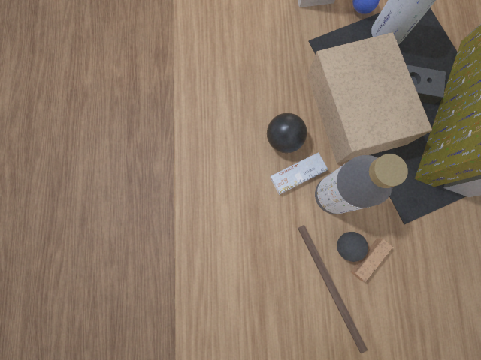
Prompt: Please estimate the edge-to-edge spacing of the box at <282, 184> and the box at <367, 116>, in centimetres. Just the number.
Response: 1.9

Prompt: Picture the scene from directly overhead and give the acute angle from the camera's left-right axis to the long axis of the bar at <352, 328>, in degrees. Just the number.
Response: 65

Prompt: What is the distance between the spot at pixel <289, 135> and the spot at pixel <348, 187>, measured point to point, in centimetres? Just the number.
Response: 11.9

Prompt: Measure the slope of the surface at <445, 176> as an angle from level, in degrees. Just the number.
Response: 90

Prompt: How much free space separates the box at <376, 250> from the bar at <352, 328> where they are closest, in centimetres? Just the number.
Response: 2.9

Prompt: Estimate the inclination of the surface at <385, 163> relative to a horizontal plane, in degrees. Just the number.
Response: 0

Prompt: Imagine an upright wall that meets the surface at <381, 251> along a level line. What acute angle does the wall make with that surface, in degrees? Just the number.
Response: 90

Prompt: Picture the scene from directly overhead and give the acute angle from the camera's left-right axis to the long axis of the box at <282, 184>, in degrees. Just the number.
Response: 27

